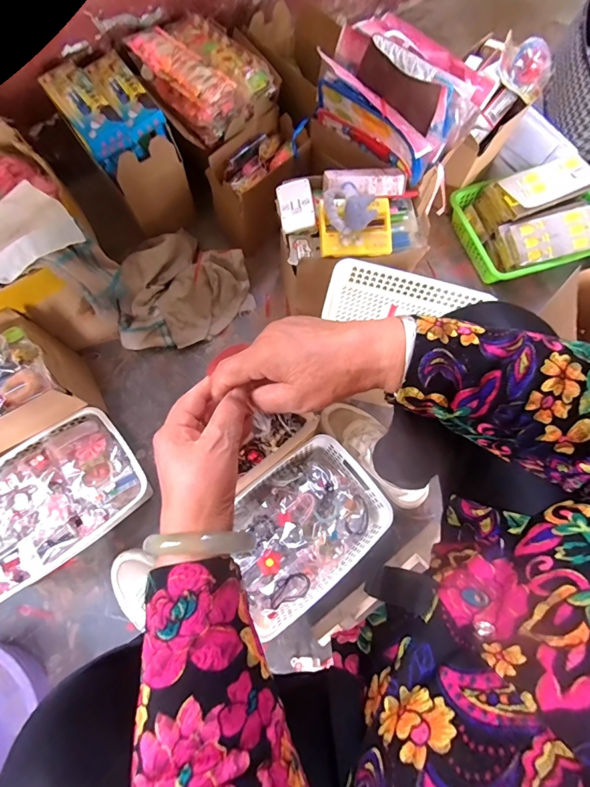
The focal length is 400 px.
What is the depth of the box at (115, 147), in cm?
78.9
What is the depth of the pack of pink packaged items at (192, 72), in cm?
75.2
